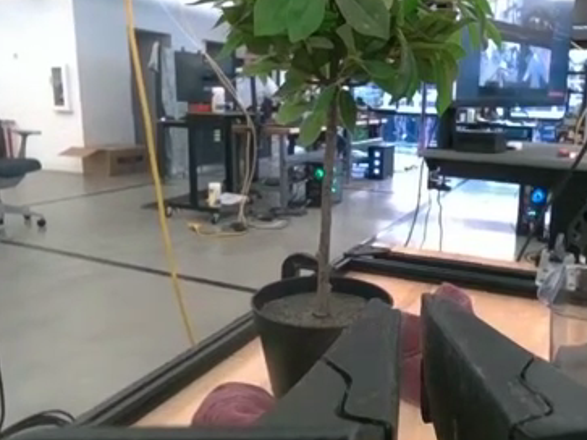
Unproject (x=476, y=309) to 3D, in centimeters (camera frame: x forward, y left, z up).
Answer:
(67.0, -24.2, -11.9)

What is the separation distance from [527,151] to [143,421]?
1.298 metres

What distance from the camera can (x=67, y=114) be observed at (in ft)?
20.689

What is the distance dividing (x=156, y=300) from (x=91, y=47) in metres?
4.229

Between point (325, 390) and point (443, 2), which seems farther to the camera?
point (443, 2)

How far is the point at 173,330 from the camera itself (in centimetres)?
272.1

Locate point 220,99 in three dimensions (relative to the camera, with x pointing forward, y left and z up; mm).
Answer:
(5135, 680, 1155)

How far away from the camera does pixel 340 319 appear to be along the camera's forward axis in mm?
434

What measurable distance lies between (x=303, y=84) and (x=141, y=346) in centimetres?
236.9

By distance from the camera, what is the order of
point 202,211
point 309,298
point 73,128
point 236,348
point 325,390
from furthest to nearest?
point 73,128 > point 202,211 > point 236,348 > point 309,298 > point 325,390

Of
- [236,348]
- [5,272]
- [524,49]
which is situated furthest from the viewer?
[5,272]

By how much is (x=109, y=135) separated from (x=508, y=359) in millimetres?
6867

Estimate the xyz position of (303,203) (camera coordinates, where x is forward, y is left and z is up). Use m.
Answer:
(5.343, -0.113, 0.172)

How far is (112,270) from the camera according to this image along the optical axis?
11.738 feet

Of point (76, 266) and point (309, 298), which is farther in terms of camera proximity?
point (76, 266)

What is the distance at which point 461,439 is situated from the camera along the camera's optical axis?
0.250ft

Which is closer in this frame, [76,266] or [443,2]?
[443,2]

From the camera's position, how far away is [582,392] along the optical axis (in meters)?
0.060

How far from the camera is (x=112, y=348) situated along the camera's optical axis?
2549 mm

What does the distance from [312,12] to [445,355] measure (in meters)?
0.359

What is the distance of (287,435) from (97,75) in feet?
22.629

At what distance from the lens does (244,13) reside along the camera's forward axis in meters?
0.401

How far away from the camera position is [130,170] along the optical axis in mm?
6579
